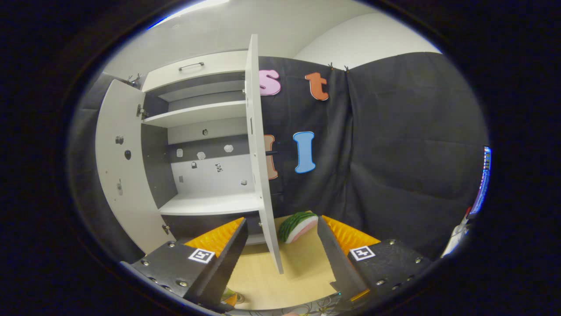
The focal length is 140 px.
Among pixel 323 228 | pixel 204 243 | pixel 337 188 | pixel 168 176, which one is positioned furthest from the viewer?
pixel 337 188

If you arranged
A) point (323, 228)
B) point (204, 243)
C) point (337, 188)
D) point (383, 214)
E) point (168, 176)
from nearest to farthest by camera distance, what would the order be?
point (204, 243)
point (323, 228)
point (168, 176)
point (383, 214)
point (337, 188)

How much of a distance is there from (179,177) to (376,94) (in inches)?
57.30

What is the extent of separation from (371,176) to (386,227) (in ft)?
1.591

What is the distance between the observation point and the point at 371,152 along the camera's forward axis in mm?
872

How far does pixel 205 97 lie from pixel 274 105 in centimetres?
42.5

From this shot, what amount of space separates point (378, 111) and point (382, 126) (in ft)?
0.433

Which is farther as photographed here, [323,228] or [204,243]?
[323,228]

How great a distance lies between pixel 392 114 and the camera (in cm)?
66.3

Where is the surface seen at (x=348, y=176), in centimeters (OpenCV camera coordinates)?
(58.2, 14.5, 109.8)

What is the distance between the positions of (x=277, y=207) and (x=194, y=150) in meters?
0.704

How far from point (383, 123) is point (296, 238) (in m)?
1.018

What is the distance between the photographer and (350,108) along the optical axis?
96.5 centimetres

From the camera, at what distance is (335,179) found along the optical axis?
3.500ft

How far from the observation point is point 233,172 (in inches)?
30.30

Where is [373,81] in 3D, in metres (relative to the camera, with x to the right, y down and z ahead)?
(0.690, -0.674, 0.712)

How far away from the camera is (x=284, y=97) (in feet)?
2.686

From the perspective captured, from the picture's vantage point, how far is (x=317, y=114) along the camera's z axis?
911 millimetres

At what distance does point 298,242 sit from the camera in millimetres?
714

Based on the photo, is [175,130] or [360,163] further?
[360,163]

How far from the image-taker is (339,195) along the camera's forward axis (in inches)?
44.32

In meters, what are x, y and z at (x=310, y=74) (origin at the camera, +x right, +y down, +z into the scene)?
(0.218, -0.738, 0.842)
